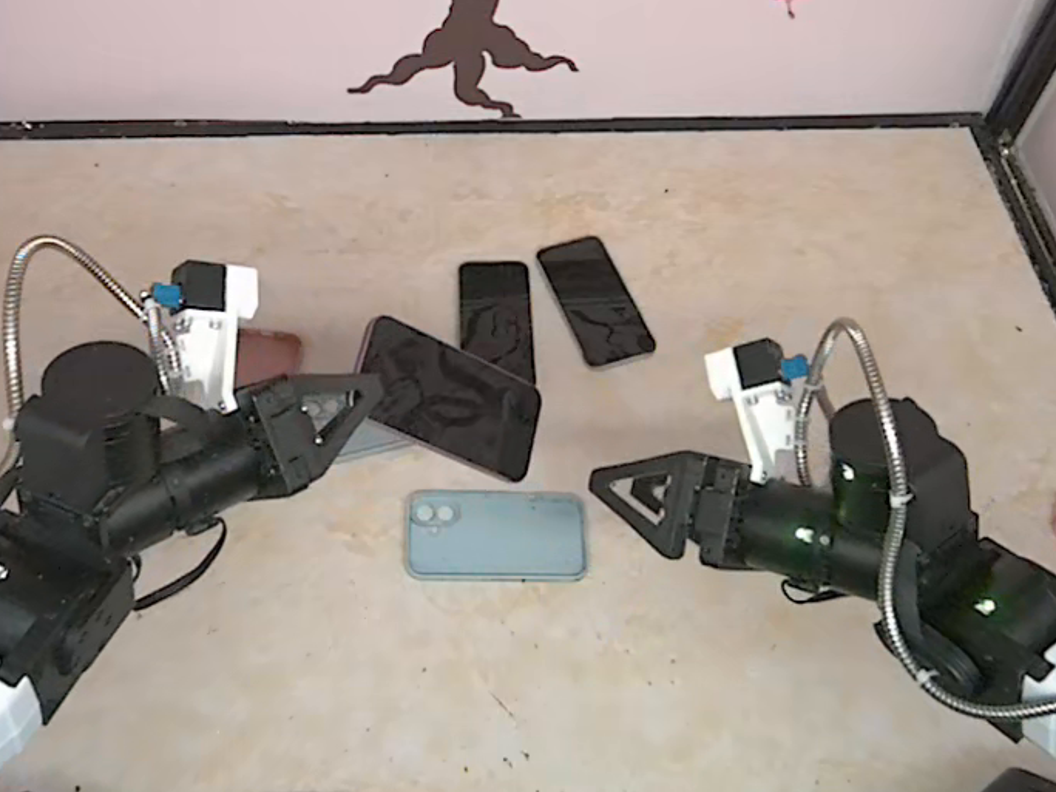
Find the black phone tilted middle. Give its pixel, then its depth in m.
(590, 291), 1.083 m
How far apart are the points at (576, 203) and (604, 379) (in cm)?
21.4
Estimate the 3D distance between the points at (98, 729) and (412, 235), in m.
0.533
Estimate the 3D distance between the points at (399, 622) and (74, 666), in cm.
38.7
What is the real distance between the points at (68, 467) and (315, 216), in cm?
63.4
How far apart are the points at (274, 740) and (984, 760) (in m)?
0.526
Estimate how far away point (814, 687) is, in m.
0.860
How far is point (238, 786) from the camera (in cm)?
81.5
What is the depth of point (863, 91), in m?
1.262
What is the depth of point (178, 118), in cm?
126.9
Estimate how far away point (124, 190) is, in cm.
118.0
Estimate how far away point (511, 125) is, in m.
1.257
